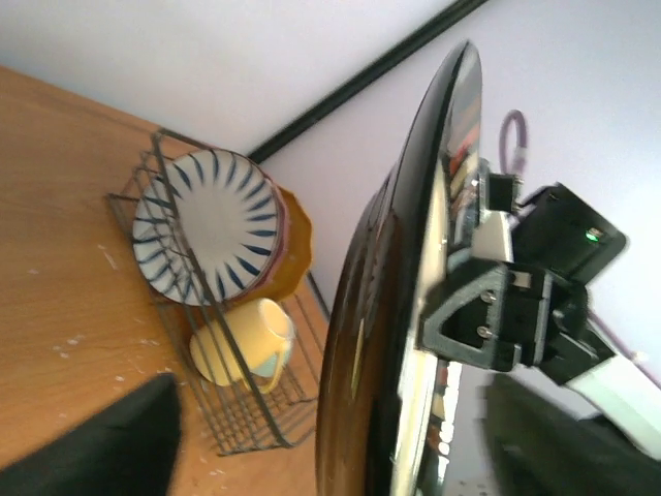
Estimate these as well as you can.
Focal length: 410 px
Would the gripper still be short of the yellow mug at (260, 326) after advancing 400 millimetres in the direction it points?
No.
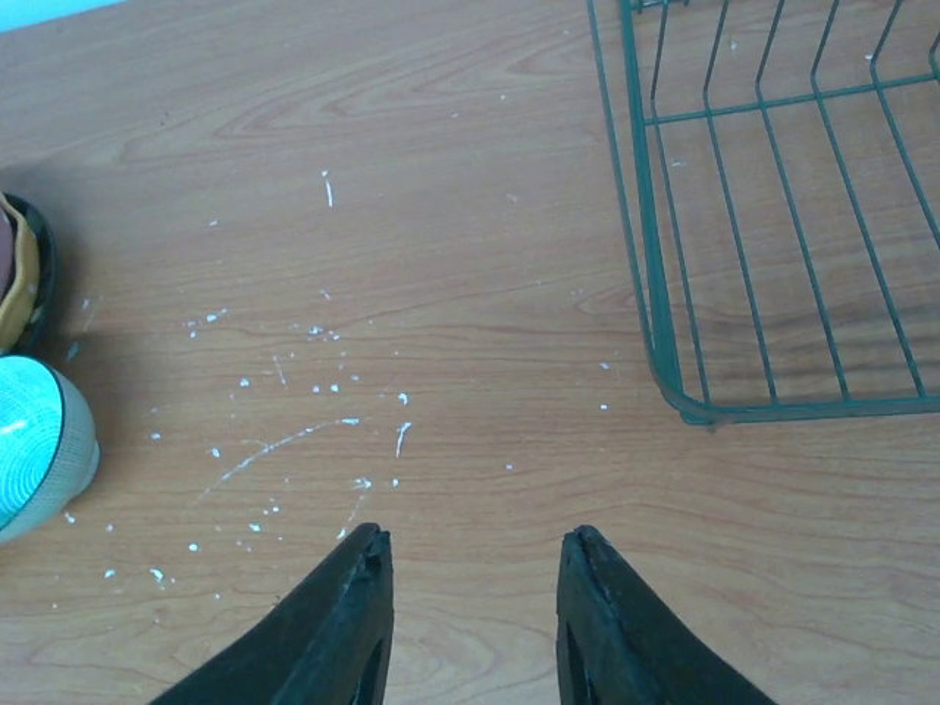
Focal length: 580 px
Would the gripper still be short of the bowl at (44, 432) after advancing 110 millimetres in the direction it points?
Yes.
